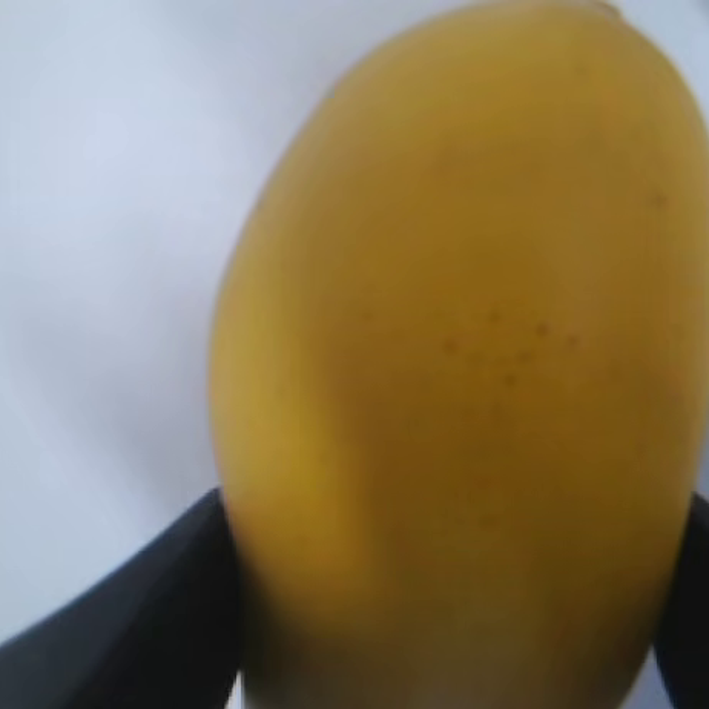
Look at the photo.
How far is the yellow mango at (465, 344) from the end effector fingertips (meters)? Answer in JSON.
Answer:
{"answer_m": 0.055}
